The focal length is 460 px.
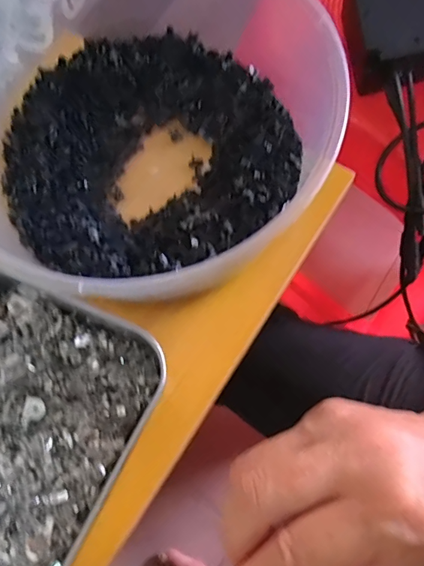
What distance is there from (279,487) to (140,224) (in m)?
0.216

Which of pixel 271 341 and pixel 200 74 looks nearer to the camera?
pixel 200 74

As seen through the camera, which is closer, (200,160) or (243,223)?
(243,223)

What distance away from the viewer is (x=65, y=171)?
1.092 ft

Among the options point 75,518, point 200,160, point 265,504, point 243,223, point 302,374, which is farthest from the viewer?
point 302,374

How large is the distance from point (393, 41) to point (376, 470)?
1.098 ft

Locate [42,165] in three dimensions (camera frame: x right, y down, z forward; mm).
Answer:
(-114, -77, 328)

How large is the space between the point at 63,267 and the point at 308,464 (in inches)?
8.00

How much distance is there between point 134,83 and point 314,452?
0.986ft

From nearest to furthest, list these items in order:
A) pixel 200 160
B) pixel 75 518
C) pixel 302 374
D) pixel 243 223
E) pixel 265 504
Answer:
pixel 265 504 < pixel 75 518 < pixel 243 223 < pixel 200 160 < pixel 302 374

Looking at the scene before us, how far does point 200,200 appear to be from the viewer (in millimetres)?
331

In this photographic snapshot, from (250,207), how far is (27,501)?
0.222 m

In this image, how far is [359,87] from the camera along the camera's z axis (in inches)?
16.42

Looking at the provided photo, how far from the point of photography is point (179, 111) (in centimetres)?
35.6

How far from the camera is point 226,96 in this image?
1.152 ft

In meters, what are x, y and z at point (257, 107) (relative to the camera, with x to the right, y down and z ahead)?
(0.032, -0.121, 0.340)

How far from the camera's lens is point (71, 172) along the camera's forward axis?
1.097 ft

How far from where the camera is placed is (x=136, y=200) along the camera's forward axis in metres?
0.334

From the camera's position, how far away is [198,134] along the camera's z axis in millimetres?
352

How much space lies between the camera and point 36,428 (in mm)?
271

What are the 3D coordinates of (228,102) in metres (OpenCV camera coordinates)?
(0.013, -0.127, 0.350)

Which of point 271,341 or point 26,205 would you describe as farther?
point 271,341

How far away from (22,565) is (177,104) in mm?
317
